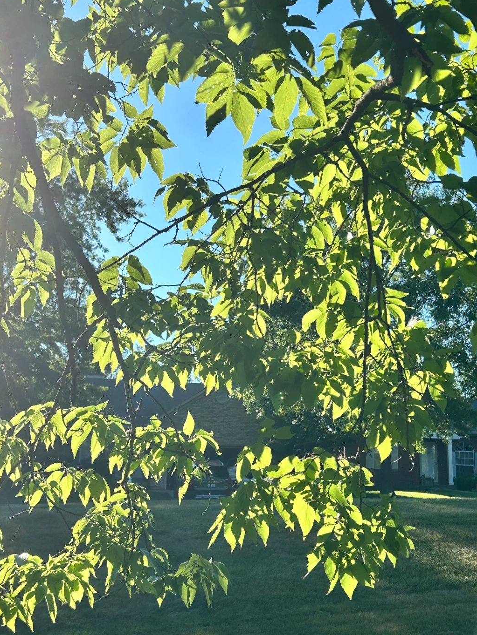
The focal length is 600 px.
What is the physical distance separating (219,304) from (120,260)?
2.40 ft

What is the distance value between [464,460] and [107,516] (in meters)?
33.7

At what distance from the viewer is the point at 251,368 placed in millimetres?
3264

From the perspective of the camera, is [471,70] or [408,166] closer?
[471,70]

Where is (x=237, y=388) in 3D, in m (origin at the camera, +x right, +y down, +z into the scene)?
(-0.01, 0.61, 5.08)

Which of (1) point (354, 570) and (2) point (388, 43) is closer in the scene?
(2) point (388, 43)

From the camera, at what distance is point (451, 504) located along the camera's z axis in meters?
18.2

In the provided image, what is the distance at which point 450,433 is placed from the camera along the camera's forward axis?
21754 millimetres

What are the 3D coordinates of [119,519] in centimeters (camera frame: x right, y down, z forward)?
(-81, 137, 404)

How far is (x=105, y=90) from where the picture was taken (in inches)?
125

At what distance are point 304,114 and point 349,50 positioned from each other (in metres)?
0.45

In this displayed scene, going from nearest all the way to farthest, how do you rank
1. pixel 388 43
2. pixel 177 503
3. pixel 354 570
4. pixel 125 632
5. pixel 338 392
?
pixel 388 43 → pixel 354 570 → pixel 338 392 → pixel 125 632 → pixel 177 503

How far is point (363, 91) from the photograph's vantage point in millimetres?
3311

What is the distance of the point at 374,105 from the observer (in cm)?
355

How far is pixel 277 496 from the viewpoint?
308cm

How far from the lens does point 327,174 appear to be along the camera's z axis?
128 inches

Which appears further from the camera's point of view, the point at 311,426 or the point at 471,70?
the point at 311,426

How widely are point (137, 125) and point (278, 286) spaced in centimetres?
137

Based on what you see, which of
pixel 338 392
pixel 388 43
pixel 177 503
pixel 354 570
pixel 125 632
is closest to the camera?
pixel 388 43

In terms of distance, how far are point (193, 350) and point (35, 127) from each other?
5.65ft

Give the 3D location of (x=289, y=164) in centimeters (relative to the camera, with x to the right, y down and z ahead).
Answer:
(24, -74, 288)

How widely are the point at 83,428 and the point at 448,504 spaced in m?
16.8

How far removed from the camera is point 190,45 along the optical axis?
7.19 ft
